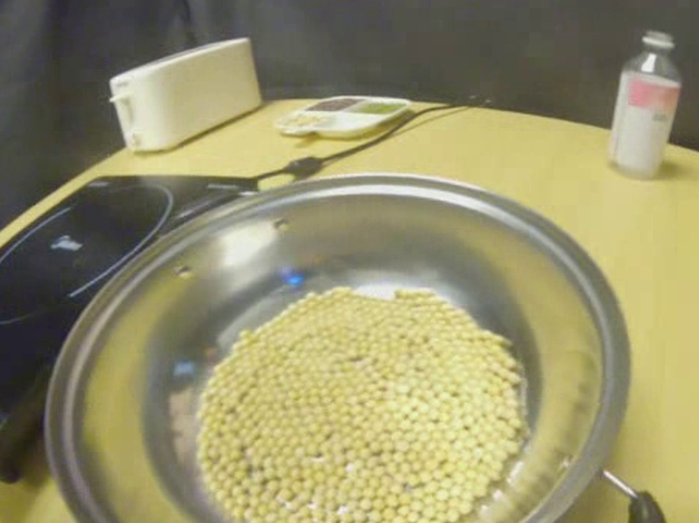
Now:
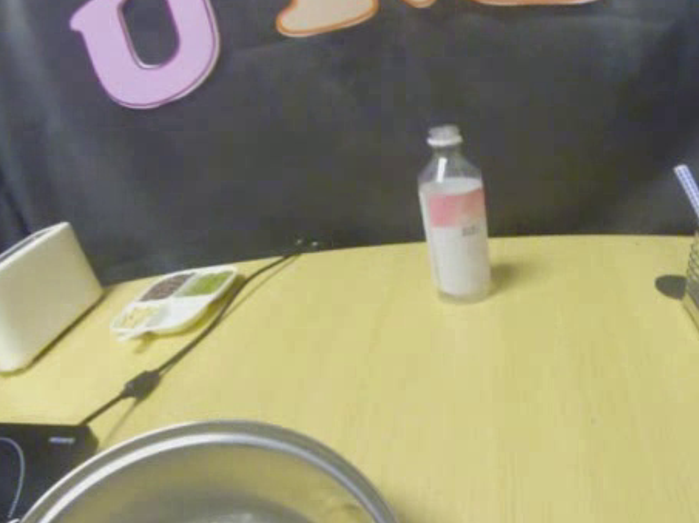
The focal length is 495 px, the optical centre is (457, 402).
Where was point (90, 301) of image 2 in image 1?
[247, 108]
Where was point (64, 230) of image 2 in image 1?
[242, 44]
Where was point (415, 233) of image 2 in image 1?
[596, 113]
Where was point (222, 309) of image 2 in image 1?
[391, 129]
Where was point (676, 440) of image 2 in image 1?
out of view
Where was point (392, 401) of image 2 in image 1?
hidden
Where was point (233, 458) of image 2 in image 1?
[422, 216]
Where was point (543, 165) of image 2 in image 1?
out of view
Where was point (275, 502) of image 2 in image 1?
[446, 267]
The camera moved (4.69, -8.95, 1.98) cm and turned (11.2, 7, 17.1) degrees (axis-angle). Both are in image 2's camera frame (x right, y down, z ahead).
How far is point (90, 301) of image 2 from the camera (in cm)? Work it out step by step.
In image 1: (247, 108)
Lens distortion: too large to triangulate
Depth by eye ≈ 61.9 cm
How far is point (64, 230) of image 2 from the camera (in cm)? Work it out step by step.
In image 1: (242, 44)
Lens distortion: too large to triangulate
Depth by eye ≈ 53.0 cm
